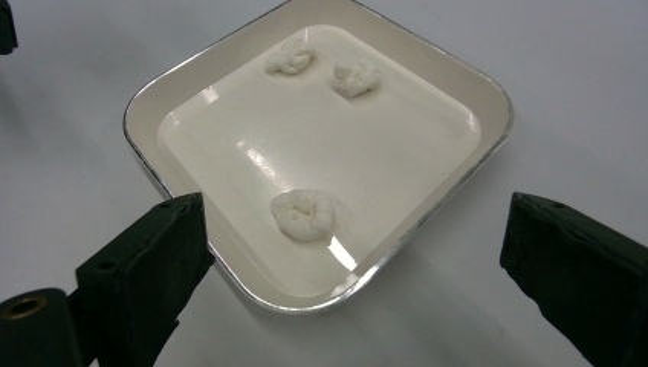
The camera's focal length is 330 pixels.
Judging by eye, the surface at column 505, row 55 is 19.5 centimeters from the camera.
In the comparison between the surface at column 89, row 55 and the surface at column 569, row 193, the closer to the camera is the surface at column 569, row 193.
Of the surface at column 274, row 288 and the surface at column 226, row 26, the camera is closer to the surface at column 274, row 288.
